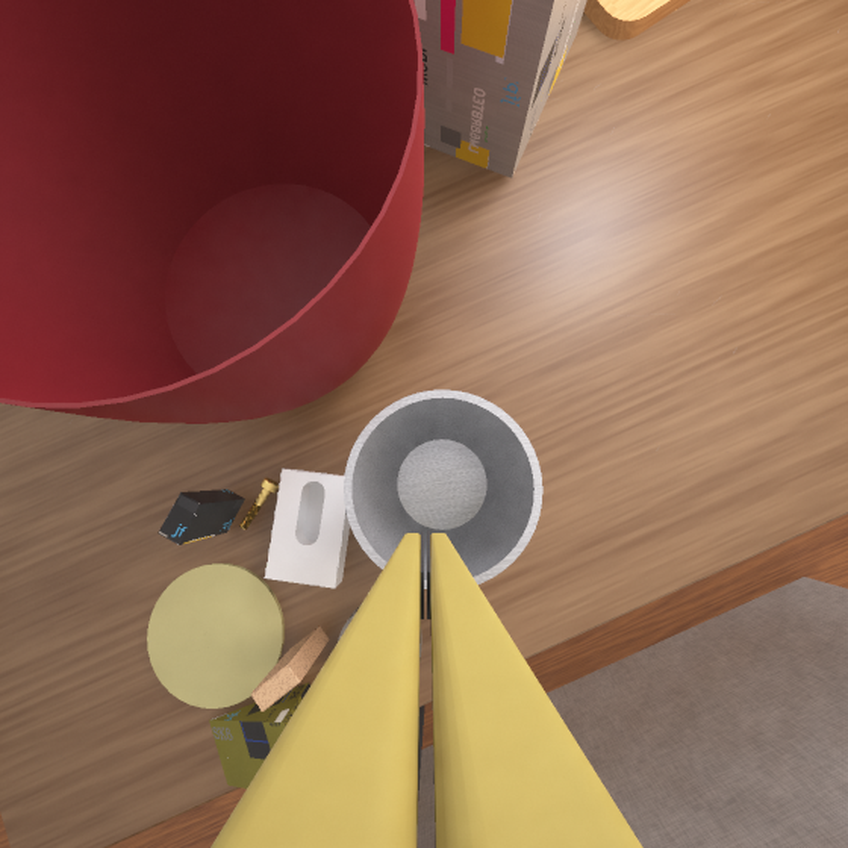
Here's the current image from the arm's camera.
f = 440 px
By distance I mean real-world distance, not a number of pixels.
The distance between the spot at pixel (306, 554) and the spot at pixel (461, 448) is 0.120 m.
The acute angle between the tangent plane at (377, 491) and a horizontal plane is 81°.
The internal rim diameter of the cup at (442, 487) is 0.084 m.
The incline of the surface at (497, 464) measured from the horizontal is 78°.
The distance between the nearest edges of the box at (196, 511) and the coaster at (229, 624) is 0.020 m.
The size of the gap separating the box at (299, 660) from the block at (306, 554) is 0.030 m.
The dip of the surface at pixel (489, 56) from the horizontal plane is 90°.
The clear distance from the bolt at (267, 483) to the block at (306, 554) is 0.005 m.
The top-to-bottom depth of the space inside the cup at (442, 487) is 0.091 m.
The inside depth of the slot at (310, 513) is 0.017 m.
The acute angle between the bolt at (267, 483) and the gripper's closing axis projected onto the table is 58°.
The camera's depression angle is 83°.
